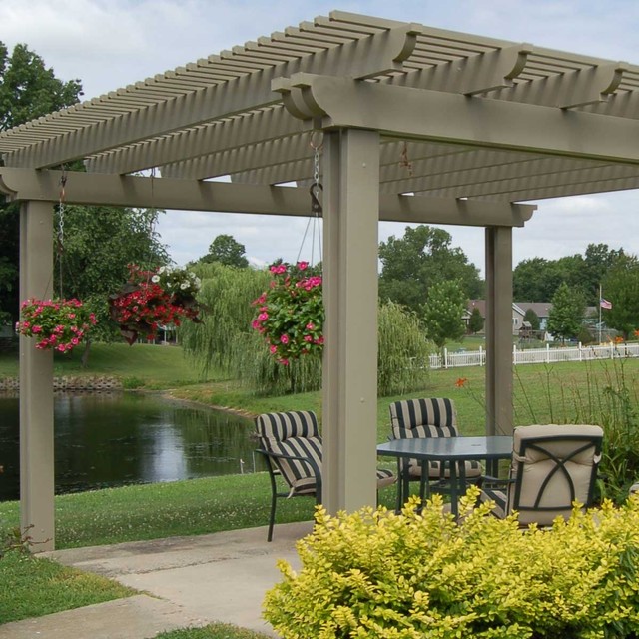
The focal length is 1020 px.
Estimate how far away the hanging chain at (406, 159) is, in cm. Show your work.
Opposite edges: (403, 141), (410, 175)
True size ≈ 19.7 cm
Size in the image = √((410 − 403)² + (175 − 141)²) = 35 px
Depth = focal length × true size ÷ size in the image = 1020 × 19.7 ÷ 35 = 574.1 cm
